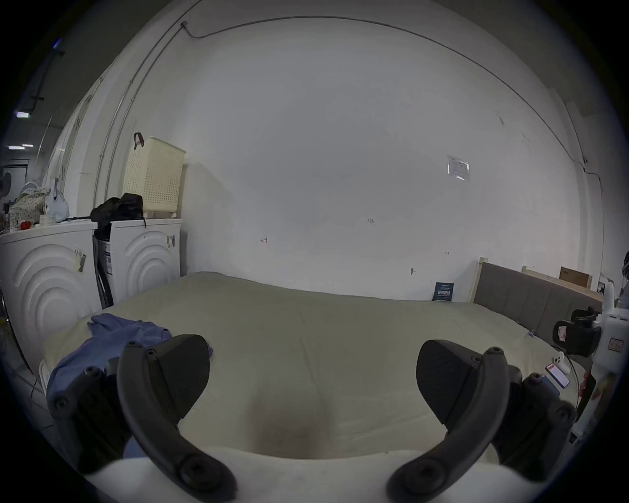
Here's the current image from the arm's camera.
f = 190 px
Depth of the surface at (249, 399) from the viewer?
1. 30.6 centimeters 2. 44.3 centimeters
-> 1. 30.6 centimeters
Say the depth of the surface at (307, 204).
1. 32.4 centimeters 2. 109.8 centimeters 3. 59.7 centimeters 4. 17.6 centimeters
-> 2. 109.8 centimeters
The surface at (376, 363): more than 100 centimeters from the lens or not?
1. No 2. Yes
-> 1. No
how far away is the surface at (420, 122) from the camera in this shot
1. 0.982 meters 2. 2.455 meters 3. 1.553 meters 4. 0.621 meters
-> 1. 0.982 meters
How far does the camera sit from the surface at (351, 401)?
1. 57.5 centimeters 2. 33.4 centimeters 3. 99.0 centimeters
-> 2. 33.4 centimeters
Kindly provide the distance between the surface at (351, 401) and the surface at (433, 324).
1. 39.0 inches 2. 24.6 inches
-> 2. 24.6 inches
